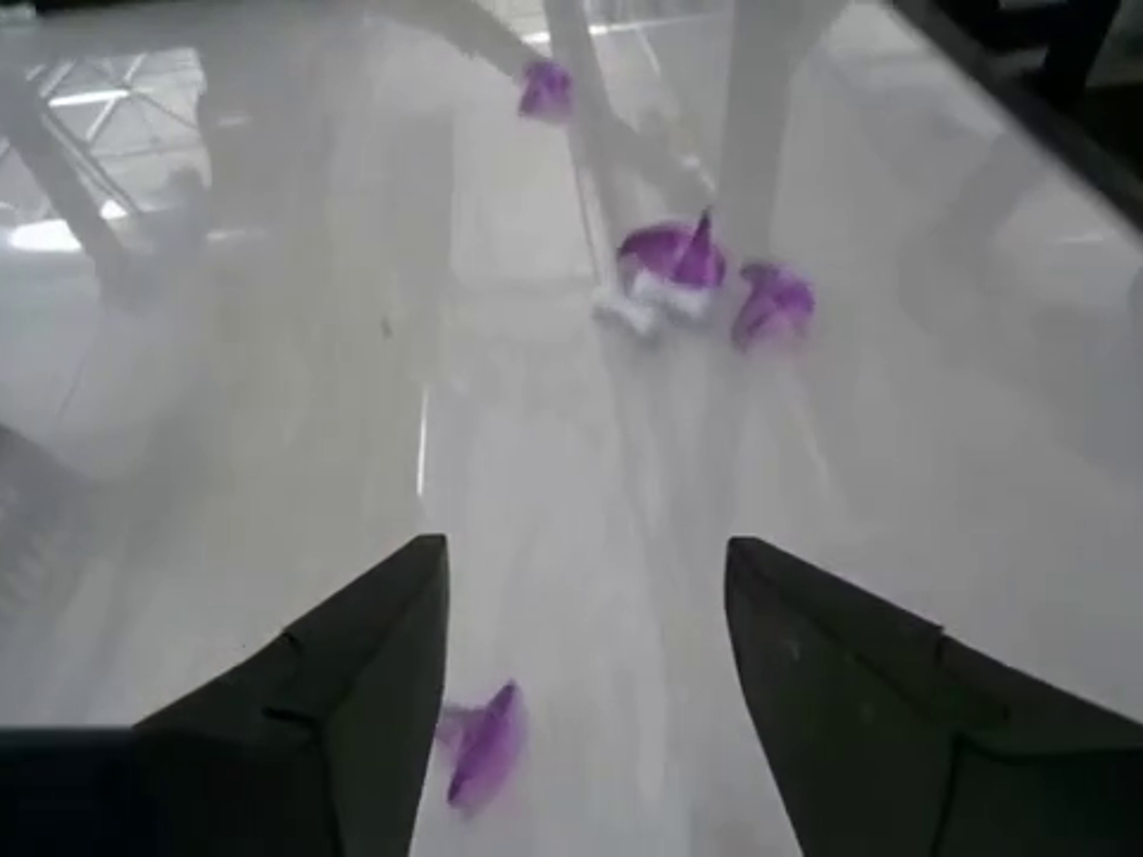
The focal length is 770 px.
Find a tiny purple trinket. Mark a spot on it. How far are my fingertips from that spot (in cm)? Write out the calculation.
Where the fingertips would meet: at (590, 570), depth ≈ 11.0 cm
Tiny purple trinket: at (779, 305), depth ≈ 21.9 cm
Ahead = object depth − fingertip depth = 21.9 − 11.0 = 10.9 cm
Right of the fingertips ≈ 6.4 cm
Down from the fingertips ≈ -5.6 cm
Straight-line distance = √(ahead² + right² + down²) = √(10.9² + 6.4² + (-5.6)²) = 13.8 cm
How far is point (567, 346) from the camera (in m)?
0.218
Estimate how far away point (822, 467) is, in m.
0.181
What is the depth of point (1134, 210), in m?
0.233
